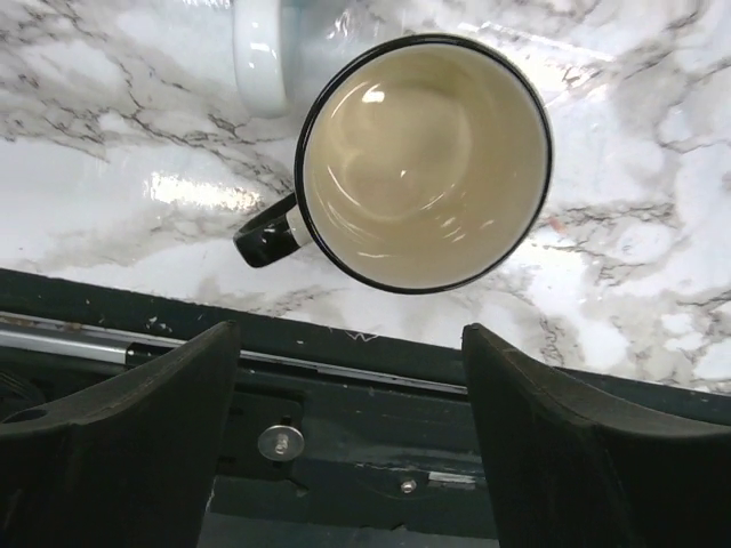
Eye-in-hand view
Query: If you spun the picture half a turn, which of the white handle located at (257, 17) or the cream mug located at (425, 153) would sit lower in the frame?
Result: the white handle
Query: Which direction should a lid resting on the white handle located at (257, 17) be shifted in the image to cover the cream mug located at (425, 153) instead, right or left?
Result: right
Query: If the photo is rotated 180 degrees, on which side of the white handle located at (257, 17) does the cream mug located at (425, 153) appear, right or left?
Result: left
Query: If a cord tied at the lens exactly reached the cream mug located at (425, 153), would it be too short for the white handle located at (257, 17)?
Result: no
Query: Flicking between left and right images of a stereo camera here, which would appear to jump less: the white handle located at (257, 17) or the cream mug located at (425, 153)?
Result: the cream mug
